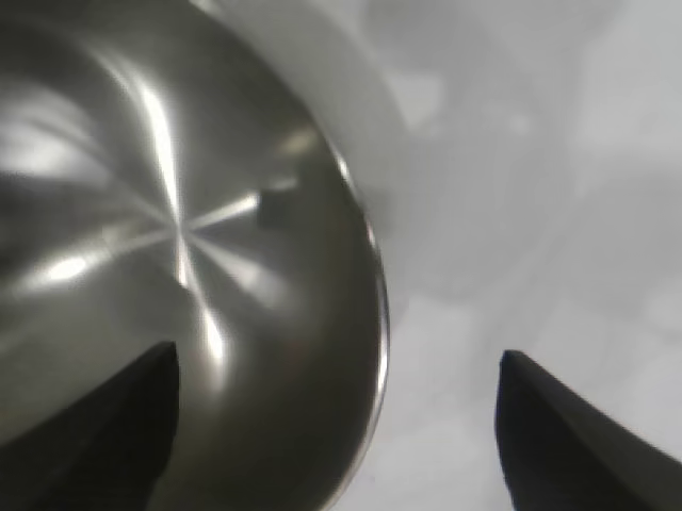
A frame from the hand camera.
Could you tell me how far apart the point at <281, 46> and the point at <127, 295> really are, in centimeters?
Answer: ~15.3 cm.
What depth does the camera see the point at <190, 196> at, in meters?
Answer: ~0.279 m.
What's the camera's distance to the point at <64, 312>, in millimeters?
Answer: ~298 mm.
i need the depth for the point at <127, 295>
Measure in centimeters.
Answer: ~29.5 cm.
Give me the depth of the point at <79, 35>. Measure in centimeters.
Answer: ~27.0 cm.
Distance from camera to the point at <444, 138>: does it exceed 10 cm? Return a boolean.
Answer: True
